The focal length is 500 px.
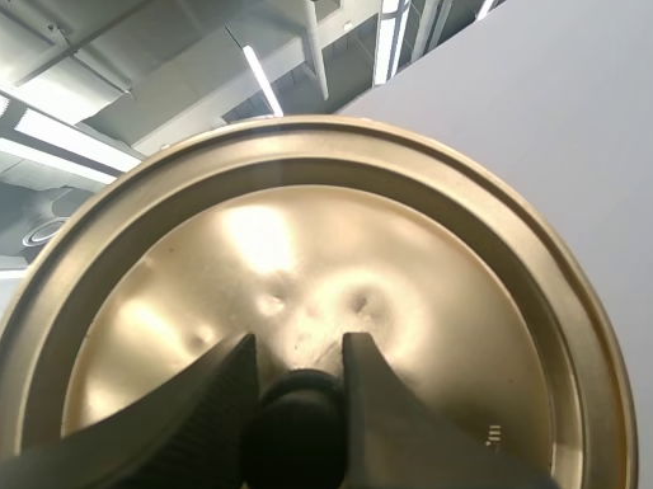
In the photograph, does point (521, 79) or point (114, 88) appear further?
point (114, 88)

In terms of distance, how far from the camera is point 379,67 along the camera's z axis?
0.36 metres

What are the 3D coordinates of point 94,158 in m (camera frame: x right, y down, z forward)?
(-0.135, -0.051, 0.293)

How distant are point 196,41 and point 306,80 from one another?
0.293 feet

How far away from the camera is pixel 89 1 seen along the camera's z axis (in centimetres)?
24.2

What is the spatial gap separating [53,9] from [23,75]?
1.63 inches

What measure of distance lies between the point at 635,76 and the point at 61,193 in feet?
1.02

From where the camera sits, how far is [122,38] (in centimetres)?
26.0

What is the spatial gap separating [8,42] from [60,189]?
0.09 metres

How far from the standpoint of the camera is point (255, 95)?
0.33 metres

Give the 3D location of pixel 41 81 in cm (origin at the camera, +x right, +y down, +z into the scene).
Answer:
(-14.8, -8.5, 26.1)

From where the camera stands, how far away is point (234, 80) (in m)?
0.31

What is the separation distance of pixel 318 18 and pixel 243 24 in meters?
0.05

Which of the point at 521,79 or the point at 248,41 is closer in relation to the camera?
the point at 521,79

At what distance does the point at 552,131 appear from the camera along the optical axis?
0.637ft

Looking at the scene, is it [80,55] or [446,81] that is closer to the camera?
[446,81]

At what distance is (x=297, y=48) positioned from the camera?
1.035 ft

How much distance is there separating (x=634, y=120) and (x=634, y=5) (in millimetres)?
49

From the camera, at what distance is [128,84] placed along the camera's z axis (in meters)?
0.28

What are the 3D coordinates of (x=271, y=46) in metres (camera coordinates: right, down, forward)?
(-0.034, -0.124, 0.305)

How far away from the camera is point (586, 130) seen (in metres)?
0.19
